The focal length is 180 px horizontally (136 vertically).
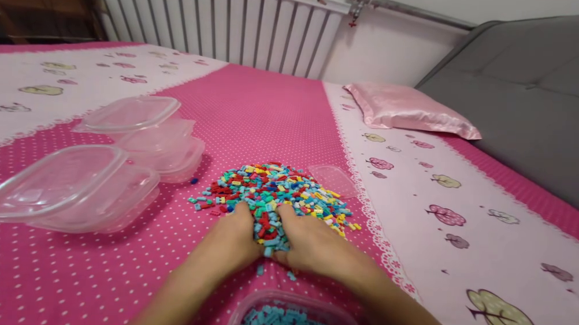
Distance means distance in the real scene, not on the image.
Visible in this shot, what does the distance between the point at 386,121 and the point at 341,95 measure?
18.84 inches

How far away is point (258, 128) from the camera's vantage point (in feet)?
1.898

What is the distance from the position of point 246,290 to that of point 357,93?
1.338 meters

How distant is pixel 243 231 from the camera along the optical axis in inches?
7.56

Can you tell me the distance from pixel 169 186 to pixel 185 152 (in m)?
0.085

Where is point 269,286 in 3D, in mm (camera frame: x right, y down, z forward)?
(-24, 202, 207)

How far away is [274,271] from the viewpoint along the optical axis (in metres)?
0.222

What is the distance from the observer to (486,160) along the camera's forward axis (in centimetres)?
70.1

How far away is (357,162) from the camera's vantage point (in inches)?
20.74

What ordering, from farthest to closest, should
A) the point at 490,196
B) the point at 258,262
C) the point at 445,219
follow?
the point at 490,196 → the point at 445,219 → the point at 258,262

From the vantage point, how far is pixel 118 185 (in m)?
0.243

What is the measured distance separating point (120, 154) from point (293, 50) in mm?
1577

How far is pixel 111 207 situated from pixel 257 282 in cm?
24.0

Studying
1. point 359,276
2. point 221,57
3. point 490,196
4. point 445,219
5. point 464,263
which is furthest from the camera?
point 221,57

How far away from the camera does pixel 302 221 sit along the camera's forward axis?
20.9cm

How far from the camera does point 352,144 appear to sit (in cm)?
62.7

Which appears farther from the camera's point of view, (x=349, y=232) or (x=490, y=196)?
(x=490, y=196)

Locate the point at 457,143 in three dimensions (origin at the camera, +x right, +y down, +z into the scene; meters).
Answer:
(0.724, -0.107, 0.812)

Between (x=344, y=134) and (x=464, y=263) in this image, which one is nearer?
(x=464, y=263)

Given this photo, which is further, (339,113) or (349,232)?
(339,113)

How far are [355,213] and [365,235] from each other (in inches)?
2.15

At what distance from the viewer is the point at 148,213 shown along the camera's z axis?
26.0 centimetres

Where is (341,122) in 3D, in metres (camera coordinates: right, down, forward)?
(0.215, -0.216, 0.785)
